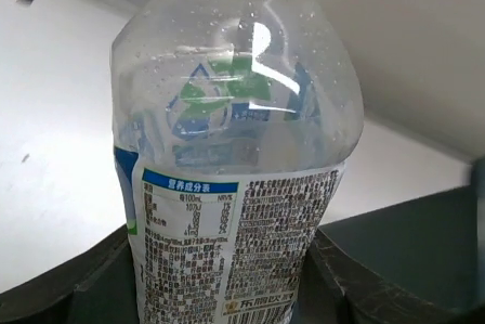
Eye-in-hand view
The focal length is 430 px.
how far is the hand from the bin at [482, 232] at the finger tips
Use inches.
6.8
